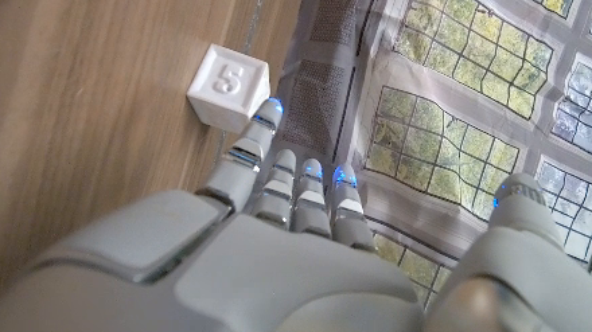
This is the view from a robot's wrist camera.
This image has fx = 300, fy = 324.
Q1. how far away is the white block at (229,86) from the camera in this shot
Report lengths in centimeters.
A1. 27.9 cm

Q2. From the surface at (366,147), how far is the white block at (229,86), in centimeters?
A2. 39.3 cm

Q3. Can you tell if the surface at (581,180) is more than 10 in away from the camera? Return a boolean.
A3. true

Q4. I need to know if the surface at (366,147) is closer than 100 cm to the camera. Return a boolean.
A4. true

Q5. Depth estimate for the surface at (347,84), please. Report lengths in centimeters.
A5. 59.4 cm

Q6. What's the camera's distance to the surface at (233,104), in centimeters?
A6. 27.4 cm

